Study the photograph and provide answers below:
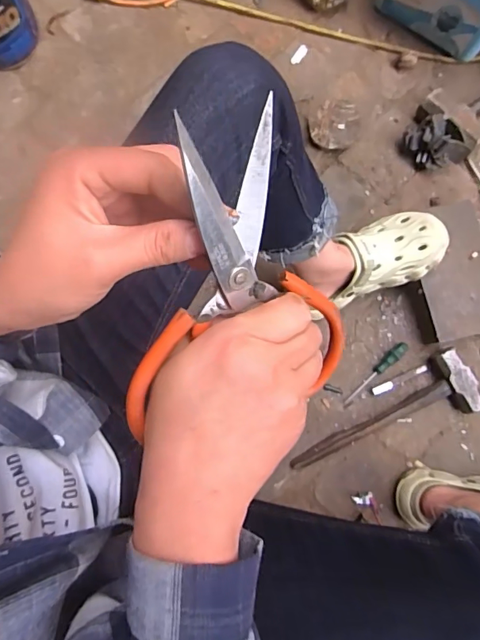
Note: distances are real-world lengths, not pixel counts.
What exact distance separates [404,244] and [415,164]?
215 mm

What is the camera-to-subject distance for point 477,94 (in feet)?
2.738

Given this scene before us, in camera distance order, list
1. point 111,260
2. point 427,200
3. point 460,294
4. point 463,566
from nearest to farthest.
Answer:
point 111,260
point 463,566
point 460,294
point 427,200

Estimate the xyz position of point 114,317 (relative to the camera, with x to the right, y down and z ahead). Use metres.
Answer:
(-0.122, -0.003, 0.434)

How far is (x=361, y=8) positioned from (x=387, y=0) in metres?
0.053

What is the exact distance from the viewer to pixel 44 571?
225 millimetres

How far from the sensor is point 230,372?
0.225 m

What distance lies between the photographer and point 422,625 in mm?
328

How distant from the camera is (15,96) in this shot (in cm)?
87.4

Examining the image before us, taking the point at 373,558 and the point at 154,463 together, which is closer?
the point at 154,463

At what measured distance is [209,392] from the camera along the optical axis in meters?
0.225

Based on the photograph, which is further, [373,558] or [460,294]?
[460,294]

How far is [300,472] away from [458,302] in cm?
36.8

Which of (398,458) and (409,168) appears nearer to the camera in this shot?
(398,458)

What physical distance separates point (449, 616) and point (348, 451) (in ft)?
1.456

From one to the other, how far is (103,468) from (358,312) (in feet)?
1.770

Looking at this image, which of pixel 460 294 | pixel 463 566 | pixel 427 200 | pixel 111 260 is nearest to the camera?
pixel 111 260

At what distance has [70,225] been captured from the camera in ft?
0.695

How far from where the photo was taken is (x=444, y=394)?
29.41 inches

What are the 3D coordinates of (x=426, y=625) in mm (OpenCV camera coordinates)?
(126, 209, 327)

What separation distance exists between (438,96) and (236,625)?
2.834 ft

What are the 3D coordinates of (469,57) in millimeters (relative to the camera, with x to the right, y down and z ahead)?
(403, -464, 844)

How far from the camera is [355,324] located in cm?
80.0
